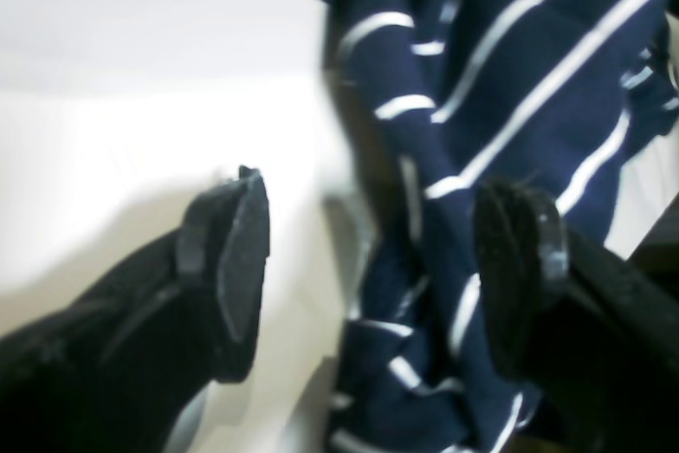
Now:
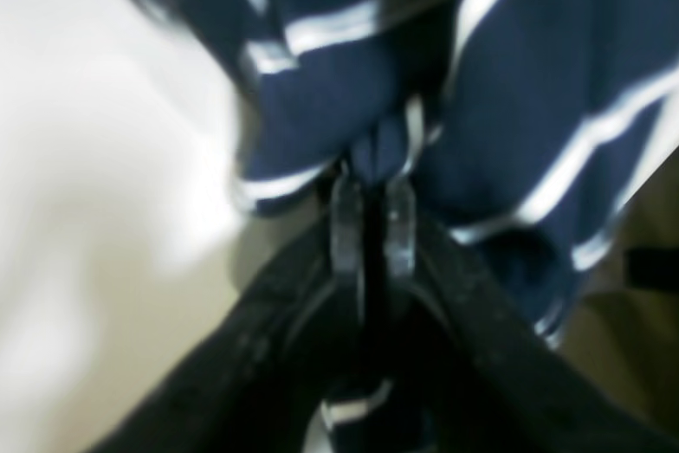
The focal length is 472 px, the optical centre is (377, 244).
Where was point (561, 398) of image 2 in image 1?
on the gripper
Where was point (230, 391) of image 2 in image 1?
on the gripper
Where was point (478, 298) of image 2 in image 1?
on the gripper
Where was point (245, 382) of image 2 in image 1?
on the gripper
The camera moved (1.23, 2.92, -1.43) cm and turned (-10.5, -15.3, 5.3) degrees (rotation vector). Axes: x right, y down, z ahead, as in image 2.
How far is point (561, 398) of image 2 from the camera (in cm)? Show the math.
Match in image 1: it moves with the camera, so can't triangulate
Depth: about 6.0 cm
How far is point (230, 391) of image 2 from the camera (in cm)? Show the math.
Match in image 1: it moves with the camera, so can't triangulate
Depth: about 6.2 cm
